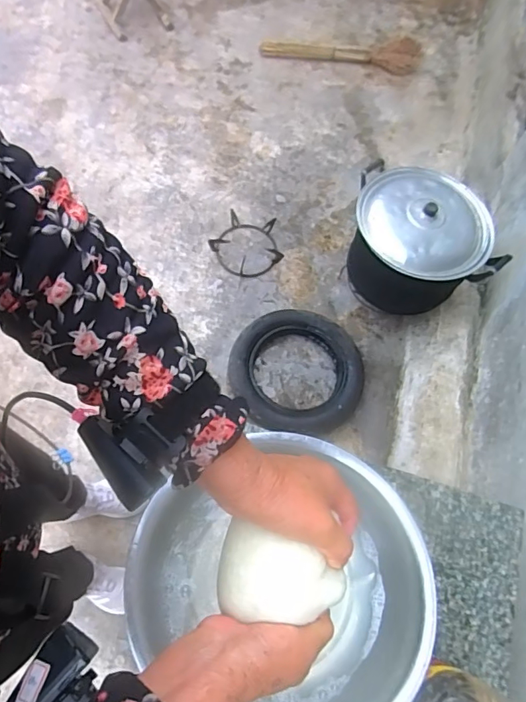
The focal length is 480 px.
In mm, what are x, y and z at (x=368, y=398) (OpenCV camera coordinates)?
(289, 139, 1373)

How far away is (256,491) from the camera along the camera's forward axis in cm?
30.6

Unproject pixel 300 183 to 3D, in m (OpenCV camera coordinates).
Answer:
(0.115, -0.547, 1.667)

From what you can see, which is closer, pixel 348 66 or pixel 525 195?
pixel 525 195

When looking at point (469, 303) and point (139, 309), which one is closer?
point (139, 309)

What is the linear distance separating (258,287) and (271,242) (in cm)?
17.2

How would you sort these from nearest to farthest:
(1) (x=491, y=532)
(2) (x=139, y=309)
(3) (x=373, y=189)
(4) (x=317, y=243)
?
1. (2) (x=139, y=309)
2. (1) (x=491, y=532)
3. (3) (x=373, y=189)
4. (4) (x=317, y=243)

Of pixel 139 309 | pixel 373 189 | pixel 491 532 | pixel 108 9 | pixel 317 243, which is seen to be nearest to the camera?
pixel 139 309

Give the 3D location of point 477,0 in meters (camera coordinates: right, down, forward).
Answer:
(0.836, -1.377, 2.119)

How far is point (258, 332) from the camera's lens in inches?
53.94

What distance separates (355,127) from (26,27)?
4.349 feet

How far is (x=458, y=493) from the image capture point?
0.768m

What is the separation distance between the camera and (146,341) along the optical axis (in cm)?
26.6

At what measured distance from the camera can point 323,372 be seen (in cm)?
136.6

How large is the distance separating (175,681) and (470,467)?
1.019m

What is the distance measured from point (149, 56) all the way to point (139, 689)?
2.060m

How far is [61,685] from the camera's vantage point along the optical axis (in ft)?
0.840

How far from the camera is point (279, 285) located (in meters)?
1.477

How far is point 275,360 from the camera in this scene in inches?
53.72

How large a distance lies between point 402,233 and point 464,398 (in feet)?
1.494

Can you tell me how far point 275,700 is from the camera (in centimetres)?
59.4

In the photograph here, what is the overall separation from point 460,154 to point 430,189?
0.611 metres

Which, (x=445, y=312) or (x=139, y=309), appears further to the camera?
(x=445, y=312)
